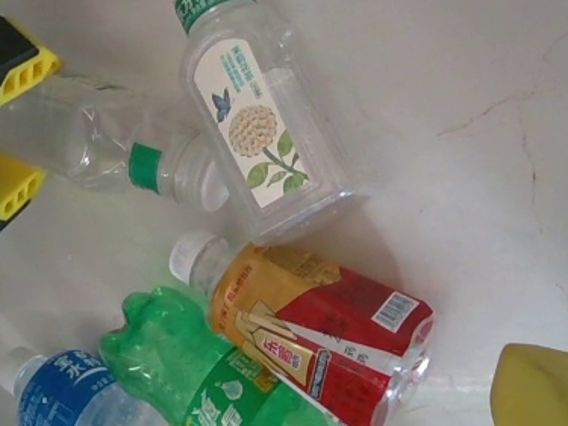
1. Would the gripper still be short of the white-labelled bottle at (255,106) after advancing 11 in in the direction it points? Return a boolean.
False
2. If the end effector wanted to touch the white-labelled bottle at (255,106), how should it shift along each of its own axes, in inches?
right by 0.5, down by 1.0, forward by 6.9
